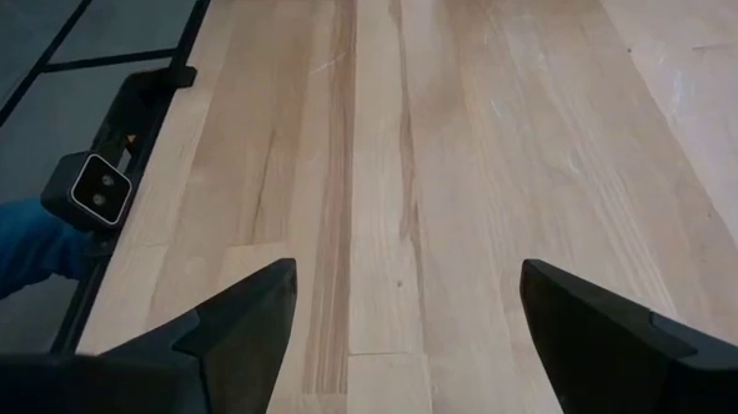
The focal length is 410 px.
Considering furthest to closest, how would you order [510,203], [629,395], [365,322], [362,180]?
[362,180] > [510,203] > [365,322] > [629,395]

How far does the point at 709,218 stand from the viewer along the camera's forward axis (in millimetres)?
250

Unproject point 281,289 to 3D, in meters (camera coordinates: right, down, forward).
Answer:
(-0.020, 0.019, 0.091)

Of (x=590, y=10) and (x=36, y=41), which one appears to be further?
(x=36, y=41)

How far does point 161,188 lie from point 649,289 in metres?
0.355

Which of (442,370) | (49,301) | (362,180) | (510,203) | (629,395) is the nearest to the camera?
(629,395)

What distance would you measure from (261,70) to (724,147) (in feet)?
1.262

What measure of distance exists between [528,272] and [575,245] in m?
0.176

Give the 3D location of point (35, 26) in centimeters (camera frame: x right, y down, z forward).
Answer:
(-185.9, -100.6, 223.7)

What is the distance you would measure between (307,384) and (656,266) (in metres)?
0.218

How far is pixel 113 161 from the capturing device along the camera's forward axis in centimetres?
32.4

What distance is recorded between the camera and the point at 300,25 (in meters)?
0.433

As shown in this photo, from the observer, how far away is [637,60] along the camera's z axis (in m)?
0.332

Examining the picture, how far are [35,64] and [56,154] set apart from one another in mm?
768

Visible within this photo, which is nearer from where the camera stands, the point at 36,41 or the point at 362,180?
the point at 362,180

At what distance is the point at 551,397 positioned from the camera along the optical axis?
21.2cm

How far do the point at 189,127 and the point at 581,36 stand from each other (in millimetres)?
363

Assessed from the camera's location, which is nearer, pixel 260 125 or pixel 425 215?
pixel 425 215

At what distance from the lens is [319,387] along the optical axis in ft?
0.762

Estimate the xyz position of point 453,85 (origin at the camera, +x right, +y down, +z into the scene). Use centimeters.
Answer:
(7.3, -10.5, 34.8)

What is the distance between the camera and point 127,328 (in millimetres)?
270

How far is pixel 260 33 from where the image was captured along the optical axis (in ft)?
1.434

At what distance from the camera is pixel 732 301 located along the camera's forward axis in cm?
22.3
